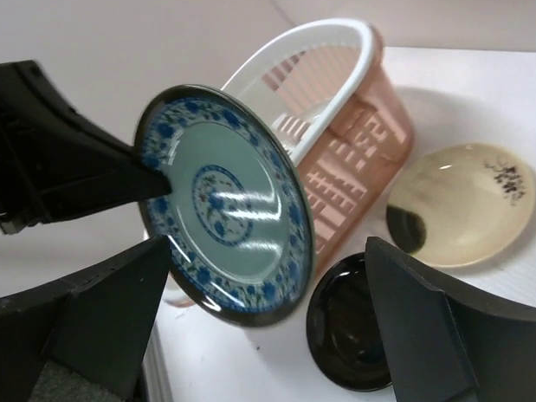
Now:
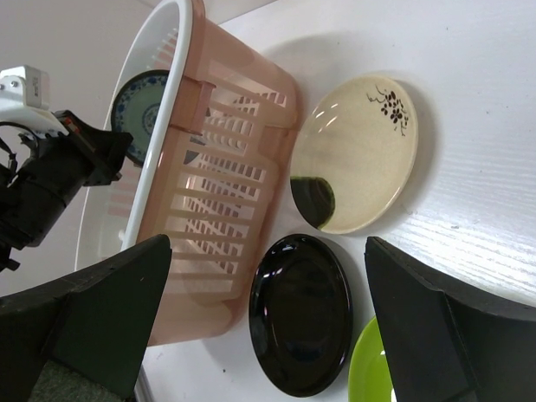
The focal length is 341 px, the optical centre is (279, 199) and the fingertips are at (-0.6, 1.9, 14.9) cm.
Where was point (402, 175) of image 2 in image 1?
[506, 237]
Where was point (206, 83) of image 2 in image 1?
[371, 107]
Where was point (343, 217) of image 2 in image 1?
[432, 253]
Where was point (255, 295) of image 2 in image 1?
[324, 289]
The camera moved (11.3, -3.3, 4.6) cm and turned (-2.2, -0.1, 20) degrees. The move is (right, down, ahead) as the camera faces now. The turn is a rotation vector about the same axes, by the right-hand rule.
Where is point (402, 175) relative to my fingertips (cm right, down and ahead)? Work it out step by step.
Match in image 1: (506, 237)
Lens distortion: small
Without the rotation = (506, 237) rotated by (2.2, 0.1, -20) degrees = (504, 144)
Shift in x = 504 - 402 = 102 px
Pixels from centre = 504 - 279 = 225 px
Depth = (focal length * move right - pixels from centre * move ahead) / shift = (341 * 11.3 - 225 * 4.6) / 102 = (3853.3 - 1035) / 102 = 2818.3 / 102 = 27.6 cm
Right of the camera = (x - centre x) * depth / focal length = (402 - 279) * 27.6 / 341 = 10.0 cm
Down from the camera = (y - centre y) * depth / focal length = (175 - 199) * 27.6 / 341 = -1.9 cm
Offset = (right, down, depth) - fingertips = (10.0, -1.9, 27.6) - (-0.6, 1.9, 14.9) = (10.6, -3.8, 12.7) cm
If I closed now, would that point be between the fingertips? no
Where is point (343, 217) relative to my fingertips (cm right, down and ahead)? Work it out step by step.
Match in image 1: (432, 253)
Lens distortion: small
Without the rotation = (432, 253) rotated by (2.2, 0.1, -20) degrees = (439, 184)
Shift in x = 439 - 343 = 96 px
Pixels from centre = 439 - 279 = 160 px
Depth = (focal length * move right - pixels from centre * move ahead) / shift = (341 * 11.3 - 160 * 4.6) / 96 = (3853.3 - 736) / 96 = 3117.3 / 96 = 32.5 cm
Right of the camera = (x - centre x) * depth / focal length = (343 - 279) * 32.5 / 341 = 6.1 cm
Down from the camera = (y - centre y) * depth / focal length = (217 - 199) * 32.5 / 341 = 1.7 cm
Offset = (right, down, depth) - fingertips = (6.1, 1.7, 32.5) - (-0.6, 1.9, 14.9) = (6.7, -0.2, 17.6) cm
If I closed now, would that point be between the fingertips? no
